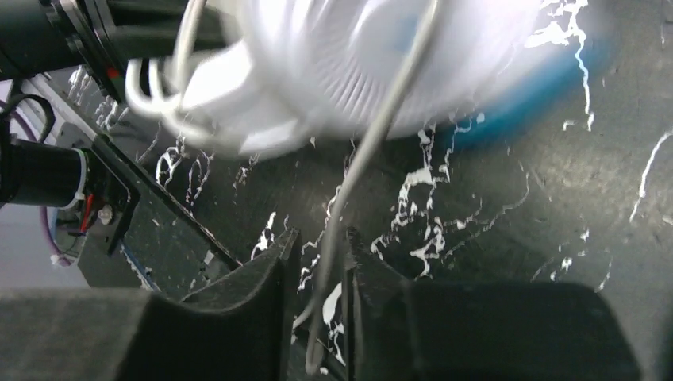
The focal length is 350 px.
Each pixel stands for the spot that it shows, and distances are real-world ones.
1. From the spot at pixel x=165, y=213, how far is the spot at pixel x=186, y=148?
~5.9 centimetres
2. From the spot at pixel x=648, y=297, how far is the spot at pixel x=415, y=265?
~8.9 centimetres
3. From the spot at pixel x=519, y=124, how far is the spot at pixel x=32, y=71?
~27.2 centimetres
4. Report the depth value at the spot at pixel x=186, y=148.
The depth is 28.5 centimetres.
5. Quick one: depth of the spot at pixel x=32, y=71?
Around 20.3 centimetres.
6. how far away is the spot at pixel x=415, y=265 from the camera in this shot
The spot at pixel x=415, y=265 sits about 17.2 centimetres away.
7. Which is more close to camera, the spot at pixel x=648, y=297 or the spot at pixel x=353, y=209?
The spot at pixel x=648, y=297 is in front.
